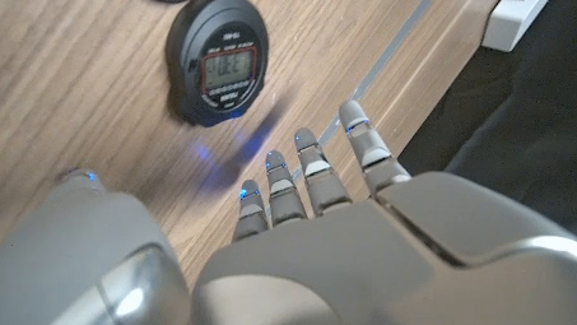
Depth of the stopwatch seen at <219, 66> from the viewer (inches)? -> 5.5
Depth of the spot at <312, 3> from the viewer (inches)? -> 7.6
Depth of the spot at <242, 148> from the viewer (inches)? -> 8.3
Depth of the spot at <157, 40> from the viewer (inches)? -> 5.0
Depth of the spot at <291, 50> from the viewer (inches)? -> 7.8
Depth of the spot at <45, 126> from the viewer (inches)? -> 4.2
